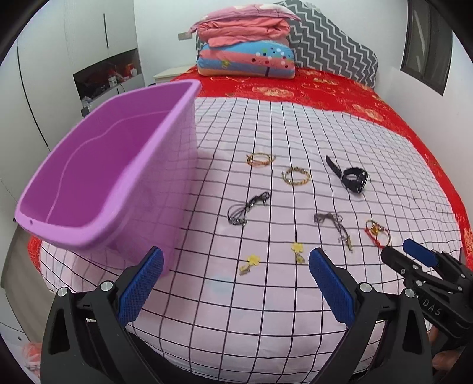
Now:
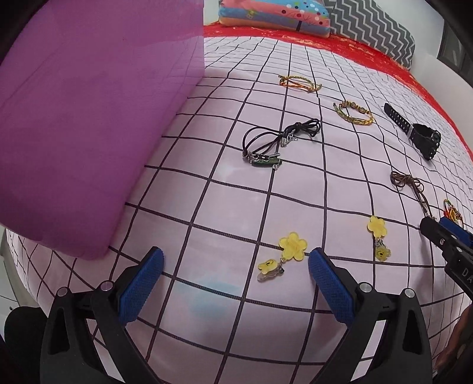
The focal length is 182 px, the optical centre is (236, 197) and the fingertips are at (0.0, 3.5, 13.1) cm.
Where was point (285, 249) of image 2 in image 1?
[250, 261]
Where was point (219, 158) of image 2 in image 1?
[217, 223]
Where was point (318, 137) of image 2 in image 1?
[268, 202]
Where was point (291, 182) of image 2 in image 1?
[252, 231]
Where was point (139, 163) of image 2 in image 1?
[177, 227]
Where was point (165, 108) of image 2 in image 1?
[182, 192]
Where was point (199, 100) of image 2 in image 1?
[199, 183]
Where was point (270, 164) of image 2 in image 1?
[241, 223]
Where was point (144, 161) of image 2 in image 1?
[179, 226]
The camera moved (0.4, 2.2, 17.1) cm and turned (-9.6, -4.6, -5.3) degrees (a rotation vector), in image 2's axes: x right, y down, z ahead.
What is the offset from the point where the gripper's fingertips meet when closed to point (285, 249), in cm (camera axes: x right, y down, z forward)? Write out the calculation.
Match in image 1: (250, 261)
Lens distortion: small
With the camera's turn undone = (250, 261) rotated by (9.6, 4.6, 5.3) degrees = (259, 230)
Disparity in x = 259 - 285 = -26 px
Pixels from centre = 259 - 236 = 23 px
Depth = (focal length · move right - pixels from centre · move ahead) / disparity = (182 · 0.4 - 23 · 17.1) / (-26) = (72.8 - 393.3) / (-26) = -320.5 / (-26) = 12.3 cm
Right of the camera ≈ 3.5 cm
Down from the camera ≈ 3.7 cm
From the fingertips = (right, down, depth) - fingertips = (3.5, 3.7, 12.3) - (0.0, 3.5, 13.1) = (3.5, 0.2, -0.8) cm
Is that point where the fingertips would close? maybe
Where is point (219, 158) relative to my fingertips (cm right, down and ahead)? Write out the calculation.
Match in image 1: (217, 223)
Lens distortion: small
With the camera's turn undone = (217, 223) rotated by (9.6, 4.6, 5.3) degrees = (231, 191)
Disparity in y = 191 - 158 = 33 px
Pixels from centre = 191 - 197 = -6 px
Depth = (focal length · move down - pixels from centre · move ahead) / disparity = (182 · 2.2 - (-6) · 17.1) / 33 = (400.4 - (-102.6)) / 33 = 503 / 33 = 15.2 cm
Right of the camera = (x - centre x) · depth / focal length = (219 - 236) · 15.2 / 182 = -1.4 cm
Down from the camera = (y - centre y) · depth / focal length = (158 - 197) · 15.2 / 182 = -3.3 cm
From the fingertips = (right, down, depth) - fingertips = (-1.4, -3.3, 15.2) - (0.0, 3.5, 13.1) = (-1.4, -6.8, 2.1) cm
Is that point where the fingertips would close? no
